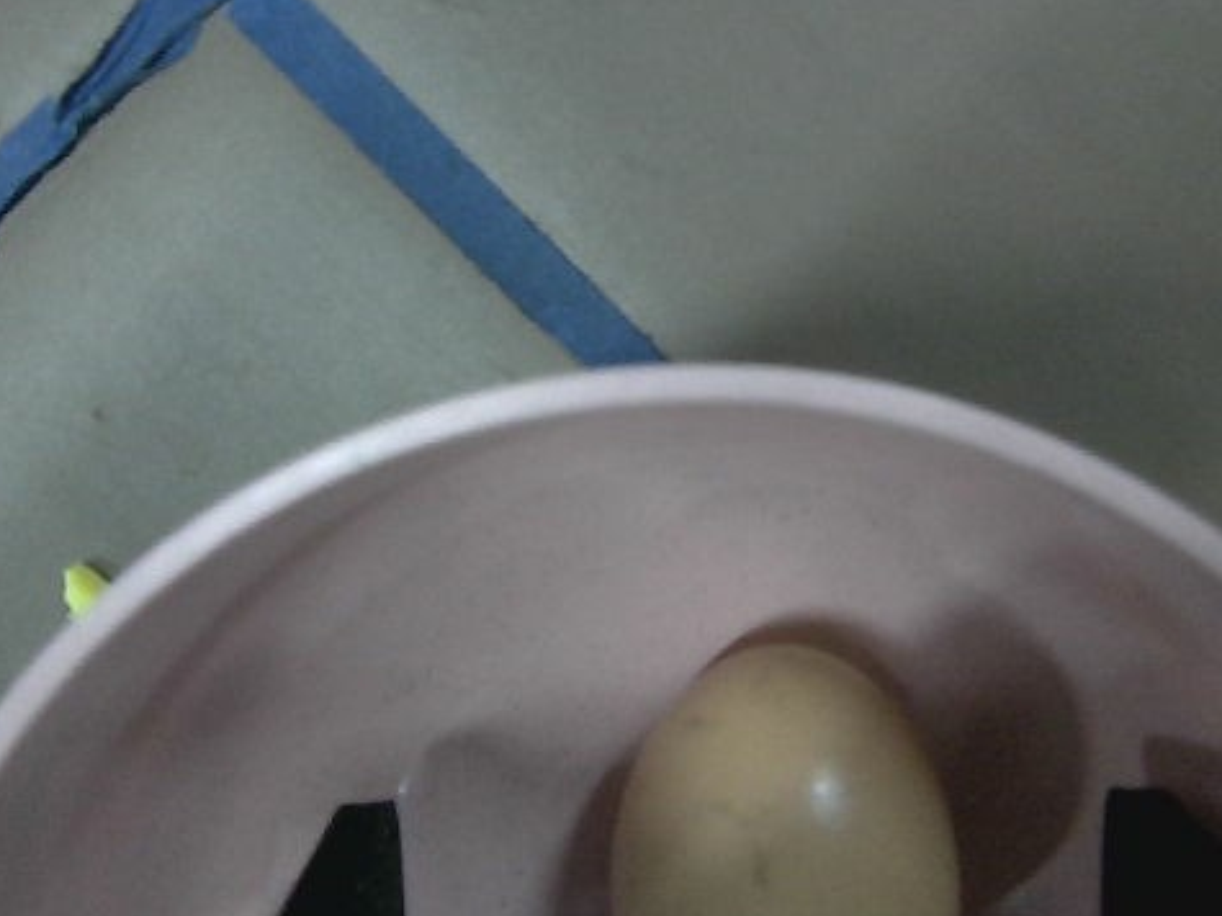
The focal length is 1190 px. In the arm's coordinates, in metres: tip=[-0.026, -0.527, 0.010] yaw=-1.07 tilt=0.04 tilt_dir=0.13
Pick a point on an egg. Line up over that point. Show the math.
Egg: at (785, 870)
Spot straight below the gripper: (744, 832)
Gap right in the picture ≈ 0.002 m
Gap up in the picture ≈ 0.007 m, after correcting for the viewing angle (in raw pixels, the point is below the landing spot)
Picture right, in the arm's axes = (cos(yaw), sin(yaw)) = (cos(-1.07), sin(-1.07)) = (0.480, -0.877)
Picture up, in the arm's axes = (-sin(yaw), cos(yaw)) = (0.877, 0.480)
Move = gap right × picture right + gap up × picture up = 0.002 × (0.480, -0.877) + 0.007 × (0.877, 0.480) = (0.007, 0.002) m
New position = tip + move = (-0.026, -0.527) + (0.007, 0.002) = (-0.019, -0.525) m
Length of the move = √(0.007² + 0.002²) = 0.007 m
Already lined up (within 0.02 m)? 0.007 < 0.02, so yes
